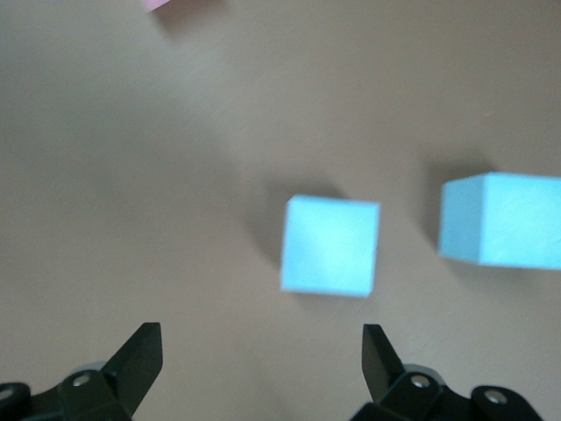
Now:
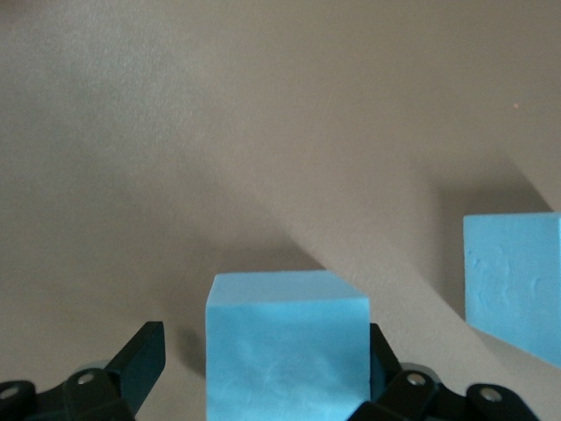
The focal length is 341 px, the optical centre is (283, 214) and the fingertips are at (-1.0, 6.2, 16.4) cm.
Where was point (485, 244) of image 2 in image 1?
[452, 199]
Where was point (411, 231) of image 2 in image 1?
[406, 188]
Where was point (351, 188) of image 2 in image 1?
[370, 155]
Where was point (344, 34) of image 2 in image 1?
[373, 60]
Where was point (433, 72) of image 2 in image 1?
[432, 88]
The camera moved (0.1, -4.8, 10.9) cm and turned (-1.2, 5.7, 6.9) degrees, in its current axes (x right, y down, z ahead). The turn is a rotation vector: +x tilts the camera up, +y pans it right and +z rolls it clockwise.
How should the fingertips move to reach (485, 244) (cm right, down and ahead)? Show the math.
Same point in image 1: (452, 199)
Lens distortion: small
Without the rotation = (452, 199) rotated by (1.2, -5.7, -6.9) degrees = (409, 175)
Disparity in x = 409 - 485 = -76 px
Pixels from centre = 409 - 283 = 126 px
Depth = (focal length * move right - pixels from centre * move ahead) / disparity = (341 * 0.1 - 126 * 10.9) / (-76) = (34.1 - 1373.4) / (-76) = -1339.3 / (-76) = 17.6 cm
Right of the camera = (x - centre x) * depth / focal length = (485 - 283) * 17.6 / 341 = 10.4 cm
Down from the camera = (y - centre y) * depth / focal length = (244 - 214) * 17.6 / 341 = 1.5 cm
Offset = (right, down, depth) - fingertips = (10.4, 1.5, 17.6) - (-1.0, 6.2, 16.4) = (11.4, -4.7, 1.2) cm
Between the fingers? no
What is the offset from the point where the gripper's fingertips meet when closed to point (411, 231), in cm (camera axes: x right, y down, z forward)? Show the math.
Same point in image 1: (406, 188)
Lens distortion: small
Without the rotation = (406, 188) rotated by (1.2, -5.7, -6.9) degrees = (365, 169)
Disparity in y = 169 - 231 = -62 px
Pixels from centre = 169 - 214 = -45 px
Depth = (focal length * move down - pixels from centre * move ahead) / disparity = (341 * (-4.8) - (-45) * 10.9) / (-62) = (-1636.8 - (-490.5)) / (-62) = -1146.3 / (-62) = 18.5 cm
Right of the camera = (x - centre x) * depth / focal length = (411 - 283) * 18.5 / 341 = 6.9 cm
Down from the camera = (y - centre y) * depth / focal length = (231 - 214) * 18.5 / 341 = 0.9 cm
Offset = (right, down, depth) - fingertips = (6.9, 0.9, 18.5) - (-1.0, 6.2, 16.4) = (7.9, -5.3, 2.1) cm
Between the fingers? no
